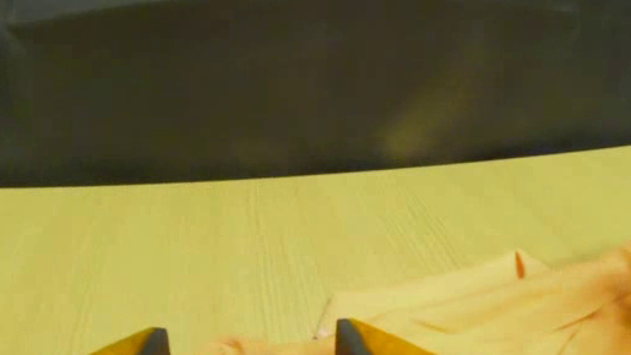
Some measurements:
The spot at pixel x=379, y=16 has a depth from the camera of 326 millimetres.
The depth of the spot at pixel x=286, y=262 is 276 millimetres.
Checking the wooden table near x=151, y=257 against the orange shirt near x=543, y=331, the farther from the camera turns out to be the wooden table.
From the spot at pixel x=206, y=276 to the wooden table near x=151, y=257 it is 48 millimetres.
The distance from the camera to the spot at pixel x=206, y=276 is 258 millimetres.
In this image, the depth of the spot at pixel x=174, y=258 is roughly 268 millimetres.
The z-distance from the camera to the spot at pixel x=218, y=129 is 356 millimetres.
